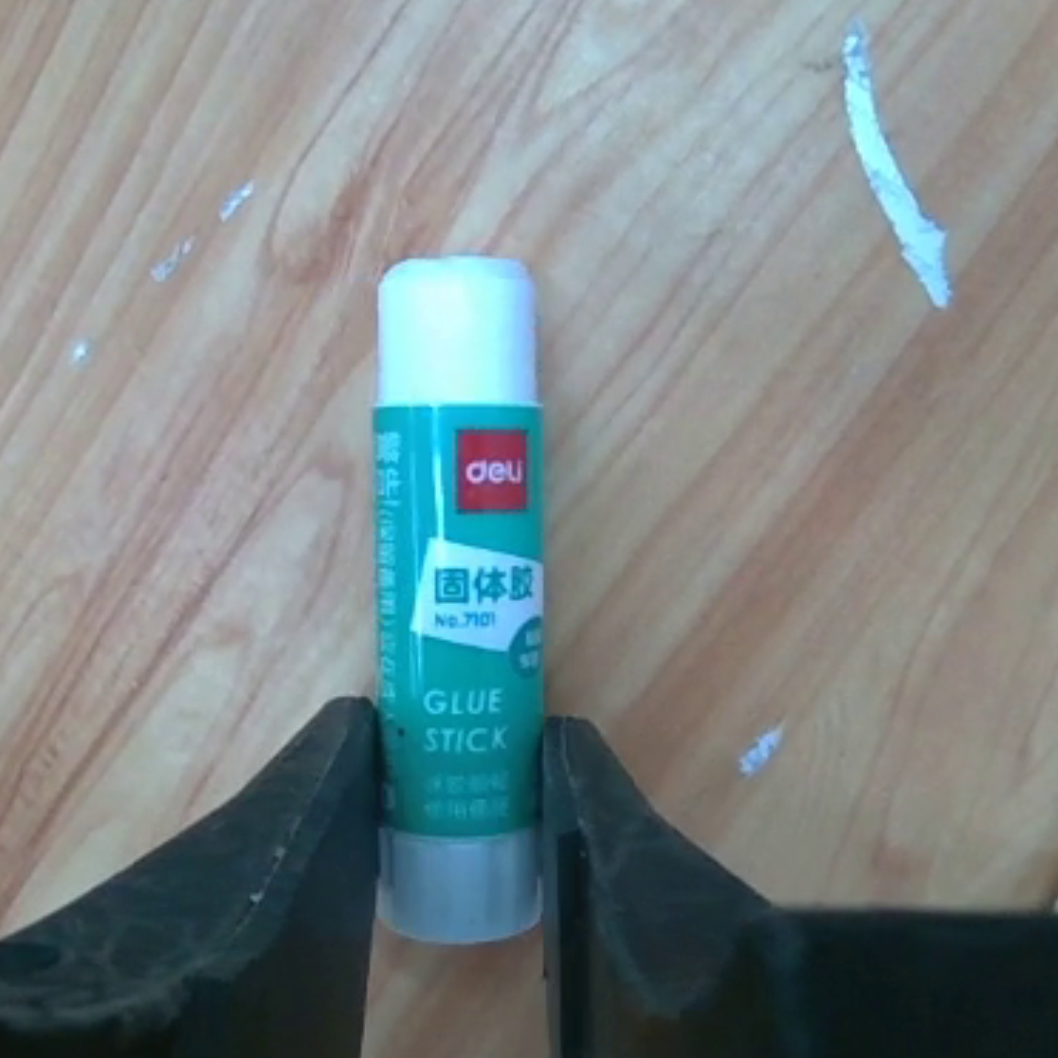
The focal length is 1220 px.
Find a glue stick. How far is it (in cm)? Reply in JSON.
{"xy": [459, 530], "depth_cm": 13.0}
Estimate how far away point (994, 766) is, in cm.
15.0
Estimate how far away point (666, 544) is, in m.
0.149
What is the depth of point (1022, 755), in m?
0.149
